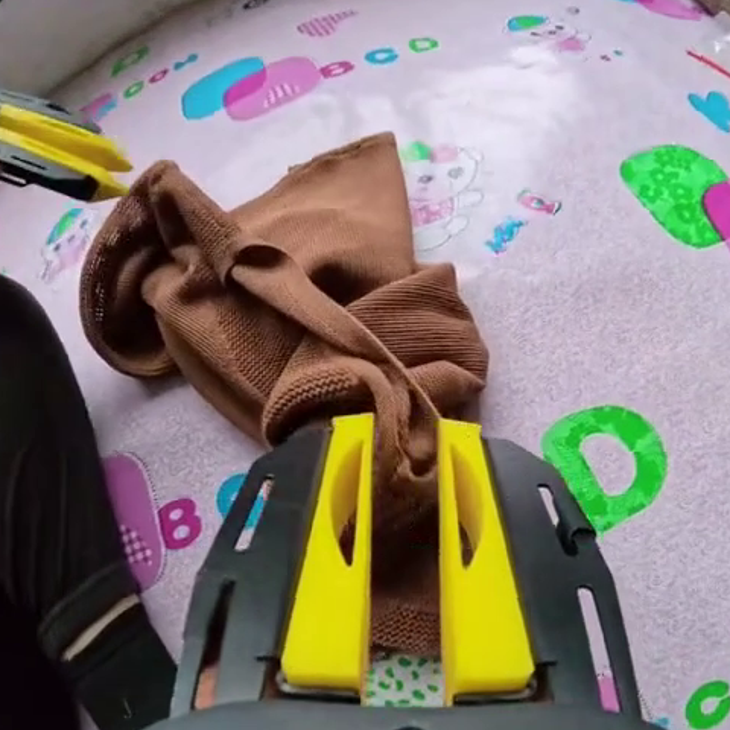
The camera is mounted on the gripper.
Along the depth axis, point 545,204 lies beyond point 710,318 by 74 mm.
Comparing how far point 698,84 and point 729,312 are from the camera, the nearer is point 729,312.
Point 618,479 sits 284 mm from the camera.
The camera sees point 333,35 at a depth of 582 mm.
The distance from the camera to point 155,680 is 255 mm.
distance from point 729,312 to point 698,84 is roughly 395 mm
